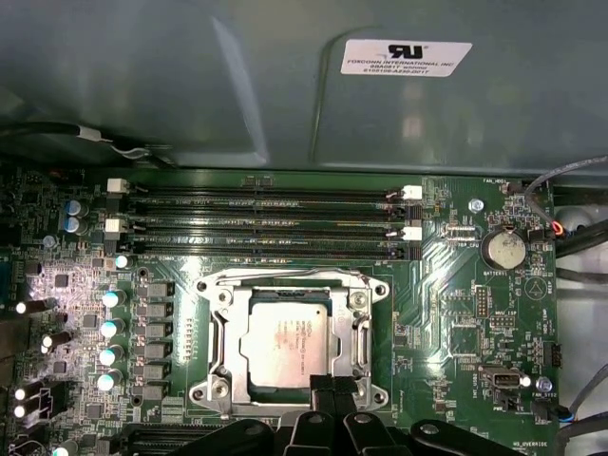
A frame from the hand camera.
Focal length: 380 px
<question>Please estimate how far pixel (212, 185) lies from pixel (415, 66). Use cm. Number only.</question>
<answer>13.1</answer>
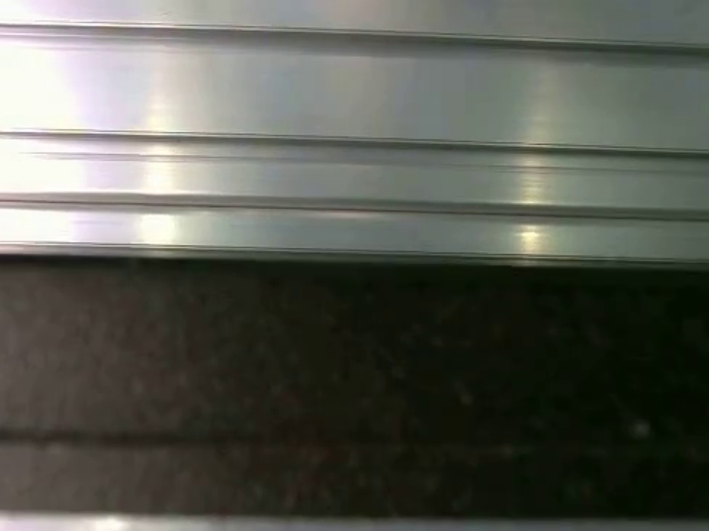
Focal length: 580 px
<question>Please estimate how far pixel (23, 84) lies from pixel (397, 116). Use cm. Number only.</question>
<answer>14.0</answer>
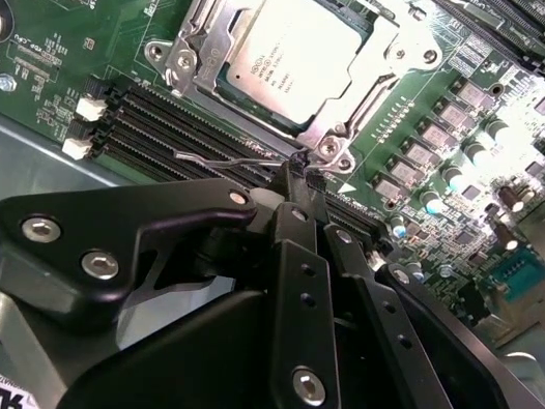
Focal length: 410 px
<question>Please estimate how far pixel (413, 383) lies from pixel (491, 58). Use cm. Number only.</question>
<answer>14.0</answer>
